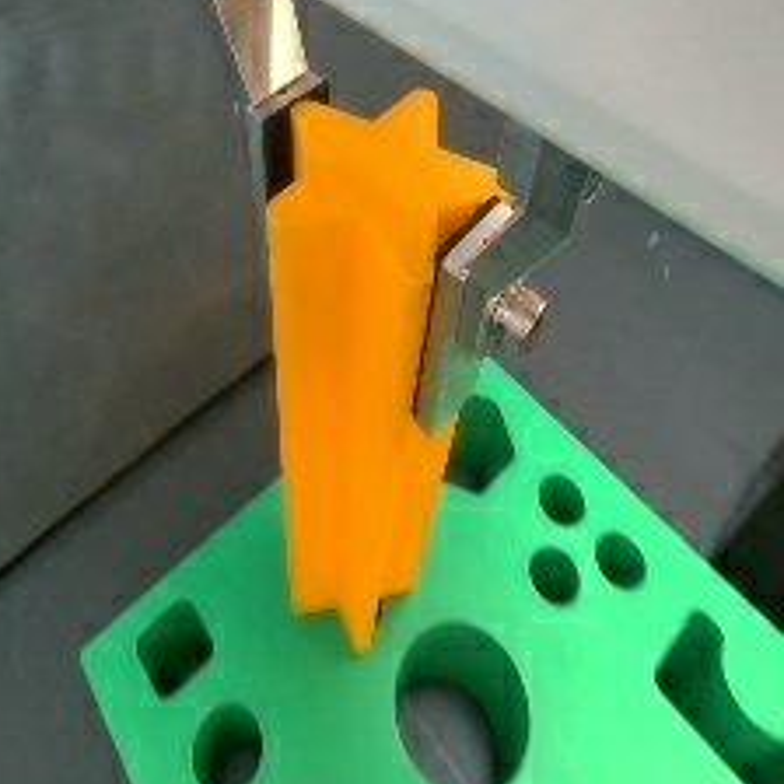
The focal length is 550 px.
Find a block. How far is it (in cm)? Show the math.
Location: (631, 698)
Endpoints: (120, 619), (761, 619)
Apparent size = 761 − 120 = 641 px
Physical size ≈ 27.1 cm
Depth = focal length × physical size ÷ apparent size = 550 × 27.1 ÷ 641 = 23.3 cm
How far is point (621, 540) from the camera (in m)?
0.25
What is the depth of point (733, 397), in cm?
35.8
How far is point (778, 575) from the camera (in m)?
0.26
